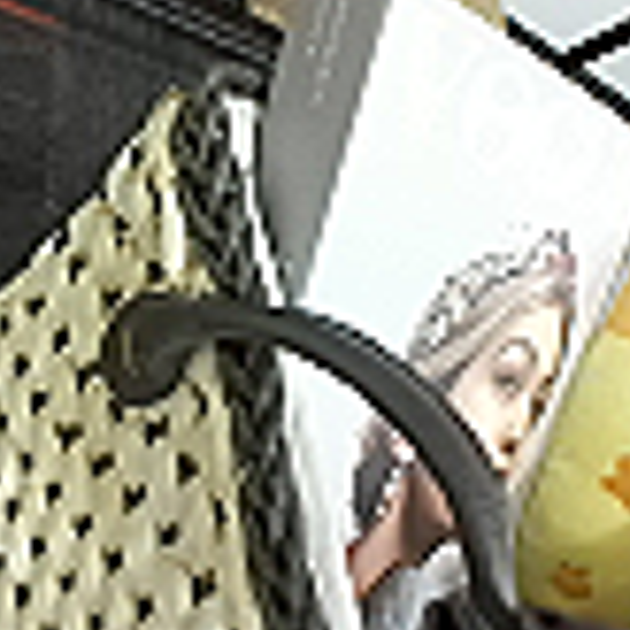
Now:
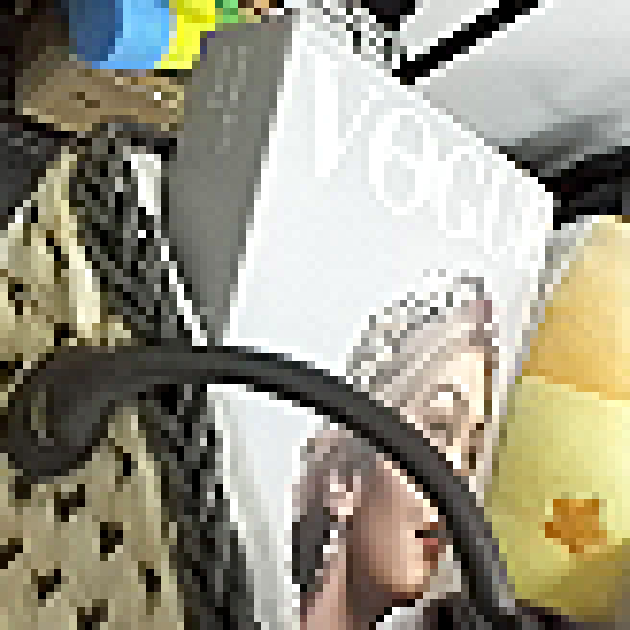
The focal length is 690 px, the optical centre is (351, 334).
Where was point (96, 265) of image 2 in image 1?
[186, 212]
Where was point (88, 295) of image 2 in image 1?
[177, 242]
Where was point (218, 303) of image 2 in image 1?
[302, 255]
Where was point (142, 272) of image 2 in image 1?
[226, 224]
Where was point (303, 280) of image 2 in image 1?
[385, 234]
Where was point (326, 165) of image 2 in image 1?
[415, 121]
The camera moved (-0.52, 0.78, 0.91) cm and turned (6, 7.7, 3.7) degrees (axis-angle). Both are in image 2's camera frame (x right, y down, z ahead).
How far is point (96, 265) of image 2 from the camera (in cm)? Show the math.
In image 1: (186, 212)
Lens distortion: small
With the camera's turn undone = (186, 212) rotated by (-6, -7.7, -3.7) degrees = (81, 296)
Shift in y = 296 − 265 = 31 px
Pixels from centre = 296 − 334 = -38 px
Depth = (focal length × move down − pixels from centre × move ahead) / shift = (690 × 0.78 − (-38) × 0.91) / 31 = (538.2 − (-34.58)) / 31 = 572.78 / 31 = 18.5 cm
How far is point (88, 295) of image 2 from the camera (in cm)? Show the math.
In image 1: (177, 242)
Lens distortion: small
With the camera's turn undone = (177, 242) rotated by (-6, -7.7, -3.7) degrees = (73, 327)
Shift in y = 327 − 295 = 32 px
Pixels from centre = 327 − 334 = -7 px
Depth = (focal length × move down − pixels from centre × move ahead) / shift = (690 × 0.78 − (-7) × 0.91) / 32 = (538.2 − (-6.37)) / 32 = 544.57 / 32 = 17.0 cm
